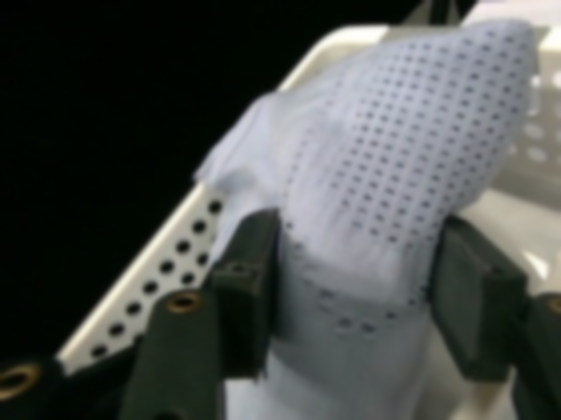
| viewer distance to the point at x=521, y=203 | 18.2 centimeters. |
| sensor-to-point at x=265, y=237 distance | 8.7 centimeters. |
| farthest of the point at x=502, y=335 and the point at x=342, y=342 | The point at x=342, y=342. |
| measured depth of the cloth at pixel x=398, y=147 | 8.7 centimeters. |
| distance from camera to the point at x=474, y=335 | 6.9 centimeters. |
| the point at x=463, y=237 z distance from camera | 7.9 centimeters. |
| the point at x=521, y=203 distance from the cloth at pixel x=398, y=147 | 13.4 centimeters. |
